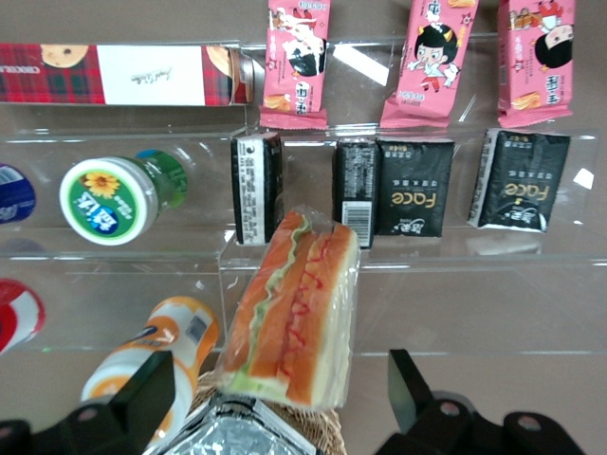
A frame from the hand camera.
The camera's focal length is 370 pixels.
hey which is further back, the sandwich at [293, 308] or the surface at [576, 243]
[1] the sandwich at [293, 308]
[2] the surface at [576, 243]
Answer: [2]
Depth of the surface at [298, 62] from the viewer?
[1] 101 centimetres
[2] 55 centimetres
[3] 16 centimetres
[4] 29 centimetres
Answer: [4]
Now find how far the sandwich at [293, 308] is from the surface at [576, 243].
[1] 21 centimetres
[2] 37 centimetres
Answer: [2]
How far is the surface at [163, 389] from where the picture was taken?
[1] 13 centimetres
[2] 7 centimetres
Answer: [1]
